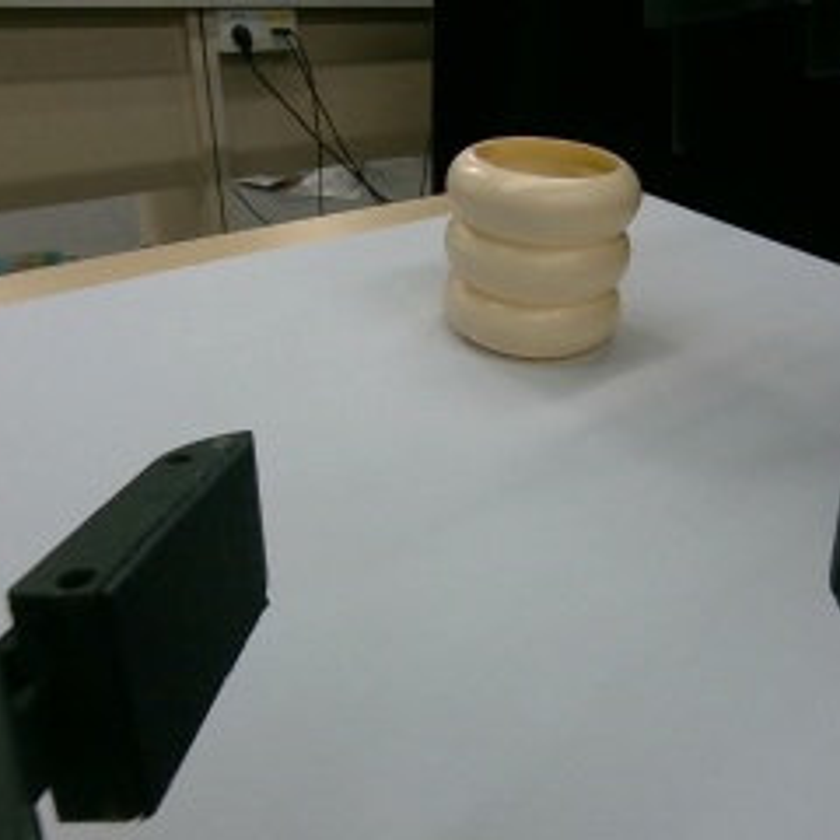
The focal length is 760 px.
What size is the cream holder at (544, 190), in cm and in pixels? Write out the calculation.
Real size ~ 9.6 cm
Edges: (446, 248), (628, 248)
Apparent size = 628 - 446 = 182 px
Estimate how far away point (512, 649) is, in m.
0.256
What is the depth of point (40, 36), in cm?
133.4
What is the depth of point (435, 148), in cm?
151.9
